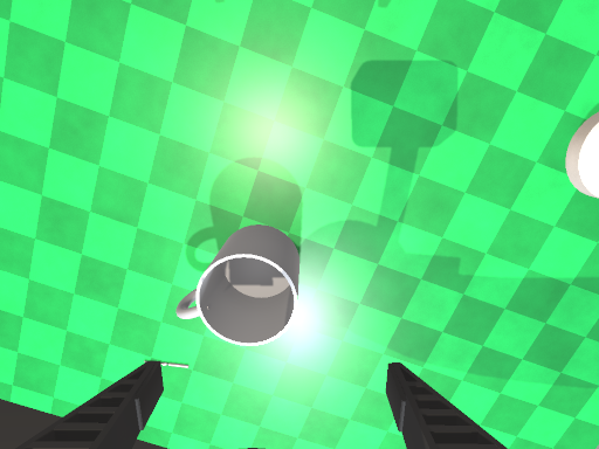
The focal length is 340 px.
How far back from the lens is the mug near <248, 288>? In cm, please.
38.3 centimetres
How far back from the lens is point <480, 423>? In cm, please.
43.2 centimetres
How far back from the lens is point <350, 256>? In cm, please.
37.4 centimetres
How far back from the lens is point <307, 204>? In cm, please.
35.9 centimetres
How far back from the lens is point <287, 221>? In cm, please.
36.5 centimetres
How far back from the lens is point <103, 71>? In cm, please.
32.8 centimetres
